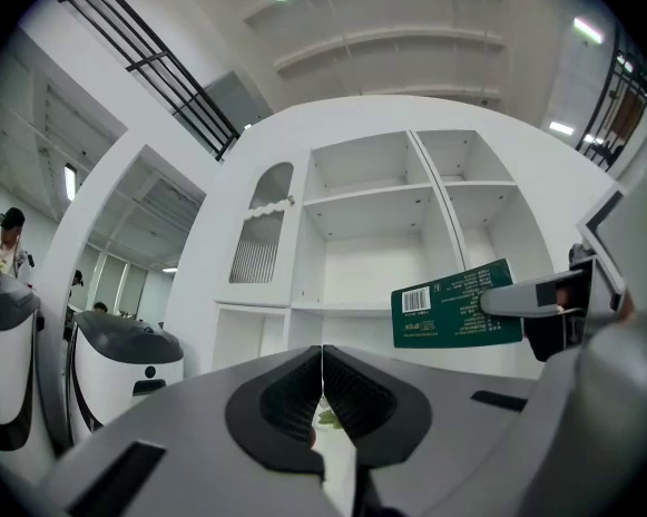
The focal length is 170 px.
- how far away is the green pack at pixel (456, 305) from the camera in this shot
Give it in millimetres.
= 154
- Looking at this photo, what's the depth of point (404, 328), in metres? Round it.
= 0.20
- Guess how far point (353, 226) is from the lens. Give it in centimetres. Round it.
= 61
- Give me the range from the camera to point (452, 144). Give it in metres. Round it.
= 0.51
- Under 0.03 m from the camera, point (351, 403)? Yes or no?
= no
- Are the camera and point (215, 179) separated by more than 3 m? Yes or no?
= no
